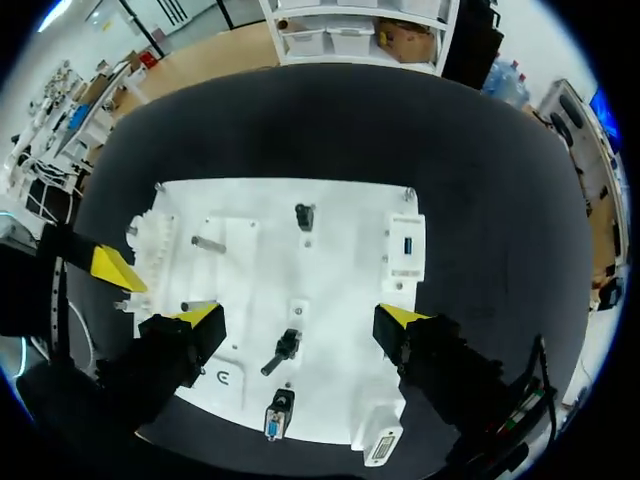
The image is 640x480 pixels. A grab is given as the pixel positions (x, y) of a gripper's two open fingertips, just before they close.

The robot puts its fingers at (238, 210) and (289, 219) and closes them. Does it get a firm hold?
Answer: No

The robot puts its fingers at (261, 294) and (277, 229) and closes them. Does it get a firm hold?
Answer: No

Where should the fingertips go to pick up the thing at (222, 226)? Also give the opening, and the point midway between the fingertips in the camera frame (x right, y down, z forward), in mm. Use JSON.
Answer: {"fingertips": [[211, 306], [241, 204]], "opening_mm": 89, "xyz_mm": [-68, 17, 161]}

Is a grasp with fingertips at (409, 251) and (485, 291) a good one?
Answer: No

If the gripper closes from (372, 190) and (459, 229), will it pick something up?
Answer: No

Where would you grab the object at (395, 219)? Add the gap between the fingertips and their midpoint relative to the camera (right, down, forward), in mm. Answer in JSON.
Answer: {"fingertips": [[369, 249], [430, 252]], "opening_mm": 51, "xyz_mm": [71, 13, 152]}

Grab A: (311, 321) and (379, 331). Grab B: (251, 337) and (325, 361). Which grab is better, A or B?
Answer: B

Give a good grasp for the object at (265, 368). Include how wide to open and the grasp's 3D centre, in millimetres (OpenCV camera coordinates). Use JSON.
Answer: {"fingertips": [[264, 340], [312, 354]], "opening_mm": 35, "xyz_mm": [-14, 77, 129]}

